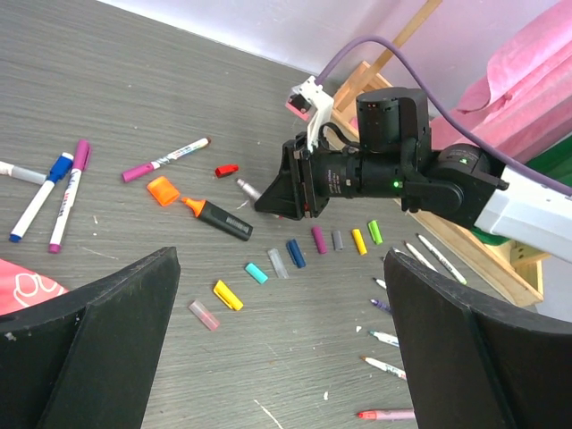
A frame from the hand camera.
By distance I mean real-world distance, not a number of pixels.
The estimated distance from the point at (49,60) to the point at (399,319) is 0.53 meters.
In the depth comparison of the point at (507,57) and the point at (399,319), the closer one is the point at (399,319).
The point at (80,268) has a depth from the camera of 0.36 meters.
